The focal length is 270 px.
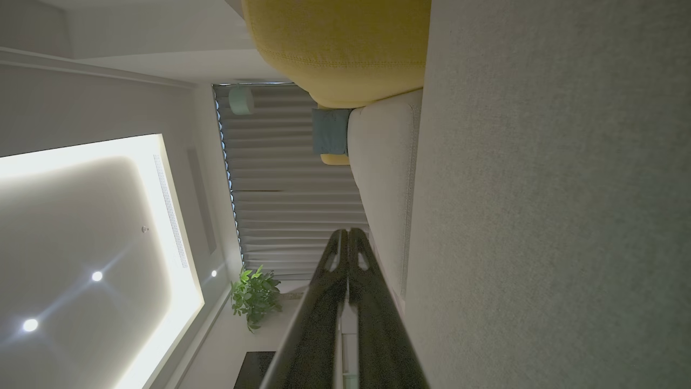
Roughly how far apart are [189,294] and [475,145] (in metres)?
4.10

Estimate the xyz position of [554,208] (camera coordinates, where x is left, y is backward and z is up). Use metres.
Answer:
(-0.115, -0.143, 0.004)

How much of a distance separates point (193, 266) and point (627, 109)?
4.00m

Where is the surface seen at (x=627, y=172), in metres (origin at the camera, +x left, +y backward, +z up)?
(-0.118, -0.106, 0.018)

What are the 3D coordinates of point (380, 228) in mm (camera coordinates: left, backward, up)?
(-107, -818, -38)

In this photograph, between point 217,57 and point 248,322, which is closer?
point 217,57

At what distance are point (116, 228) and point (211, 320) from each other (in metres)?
1.89

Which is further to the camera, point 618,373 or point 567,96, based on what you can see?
point 567,96

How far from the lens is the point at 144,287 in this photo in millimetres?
2800

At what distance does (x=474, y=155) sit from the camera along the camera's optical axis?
220 mm

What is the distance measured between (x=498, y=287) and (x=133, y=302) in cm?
343.4

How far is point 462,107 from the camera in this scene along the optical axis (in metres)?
0.24

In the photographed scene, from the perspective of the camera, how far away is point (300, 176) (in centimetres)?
389.0

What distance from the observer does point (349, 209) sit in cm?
406.0

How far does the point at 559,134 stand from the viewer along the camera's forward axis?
0.14 m

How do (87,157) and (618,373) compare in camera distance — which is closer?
(618,373)

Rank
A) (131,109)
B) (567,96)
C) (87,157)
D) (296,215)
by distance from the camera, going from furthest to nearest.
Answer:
(296,215)
(131,109)
(87,157)
(567,96)

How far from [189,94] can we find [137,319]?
272.7cm

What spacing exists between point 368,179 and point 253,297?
313.7 centimetres

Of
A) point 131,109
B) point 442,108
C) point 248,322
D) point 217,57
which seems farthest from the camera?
point 248,322

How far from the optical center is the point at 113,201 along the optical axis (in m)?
2.37

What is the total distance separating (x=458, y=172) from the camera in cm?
24.8

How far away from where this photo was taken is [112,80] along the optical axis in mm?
2196
